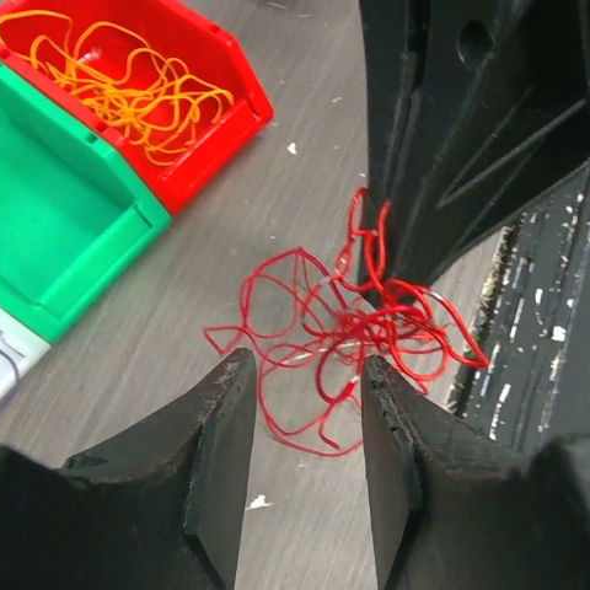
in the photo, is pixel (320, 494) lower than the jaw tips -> Yes.
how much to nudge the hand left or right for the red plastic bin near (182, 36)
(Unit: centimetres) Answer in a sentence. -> The side-to-side move that centers the gripper on the red plastic bin near (182, 36) is 9.8 cm to the left.
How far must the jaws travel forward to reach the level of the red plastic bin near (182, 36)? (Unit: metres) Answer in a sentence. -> The approach-axis offset between the TCP and the red plastic bin near (182, 36) is 0.328 m.
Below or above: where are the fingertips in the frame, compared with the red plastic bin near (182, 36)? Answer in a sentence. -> In the frame, the fingertips are below the red plastic bin near (182, 36).
